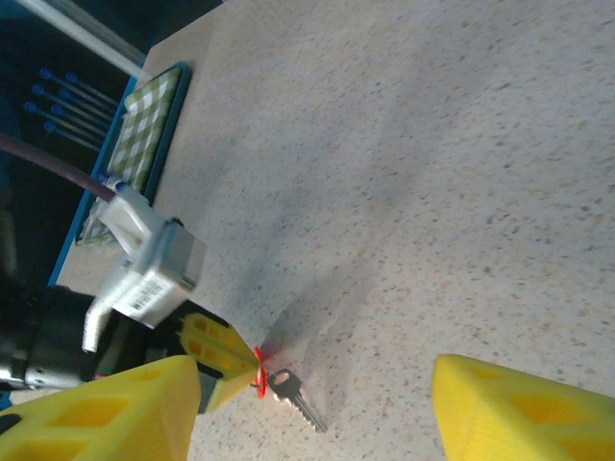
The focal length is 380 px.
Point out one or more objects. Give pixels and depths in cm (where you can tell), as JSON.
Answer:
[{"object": "keyring", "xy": [261, 386]}, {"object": "key", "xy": [296, 396], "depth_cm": 26.9}]

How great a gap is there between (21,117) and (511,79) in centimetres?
80.2

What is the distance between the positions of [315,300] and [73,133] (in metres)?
0.709

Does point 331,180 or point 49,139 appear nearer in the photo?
point 331,180

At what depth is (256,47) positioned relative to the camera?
489mm

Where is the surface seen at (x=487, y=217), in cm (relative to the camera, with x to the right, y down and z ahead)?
(11.0, -1.0, 23.0)

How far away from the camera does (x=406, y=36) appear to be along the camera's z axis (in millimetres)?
325

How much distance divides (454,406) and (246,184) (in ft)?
1.133

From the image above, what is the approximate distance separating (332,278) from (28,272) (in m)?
0.680

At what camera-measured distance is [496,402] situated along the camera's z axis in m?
0.066

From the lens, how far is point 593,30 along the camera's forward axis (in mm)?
228

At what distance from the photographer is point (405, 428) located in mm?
218

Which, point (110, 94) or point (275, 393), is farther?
point (110, 94)

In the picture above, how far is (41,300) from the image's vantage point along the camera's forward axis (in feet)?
0.712

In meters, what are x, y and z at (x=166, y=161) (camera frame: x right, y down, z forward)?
(-0.206, -0.105, 0.542)

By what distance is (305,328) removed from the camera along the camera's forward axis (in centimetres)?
28.8

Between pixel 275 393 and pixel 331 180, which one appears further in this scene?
pixel 331 180

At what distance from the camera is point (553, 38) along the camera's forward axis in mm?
242
